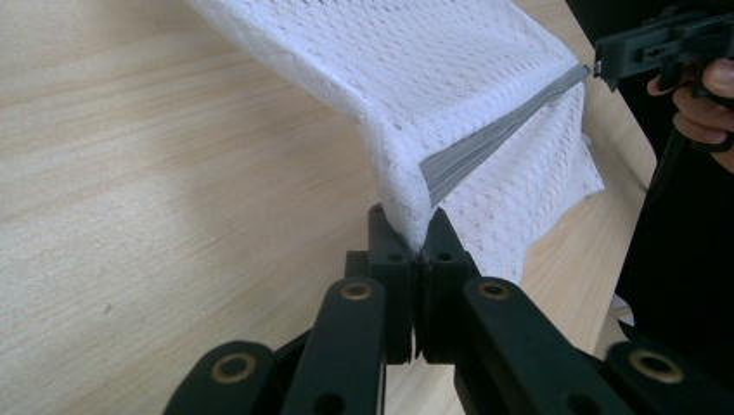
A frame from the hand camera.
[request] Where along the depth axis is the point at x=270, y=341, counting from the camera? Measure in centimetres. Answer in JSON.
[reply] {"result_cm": 12.0}
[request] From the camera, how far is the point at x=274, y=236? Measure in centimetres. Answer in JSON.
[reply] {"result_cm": 13.2}
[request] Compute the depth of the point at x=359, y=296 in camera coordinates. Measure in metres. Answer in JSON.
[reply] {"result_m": 0.071}
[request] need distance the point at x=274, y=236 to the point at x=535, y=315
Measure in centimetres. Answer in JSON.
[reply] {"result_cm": 9.2}
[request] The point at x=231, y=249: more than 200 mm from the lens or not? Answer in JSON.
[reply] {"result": false}
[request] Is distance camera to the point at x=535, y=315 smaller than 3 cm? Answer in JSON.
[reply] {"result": false}
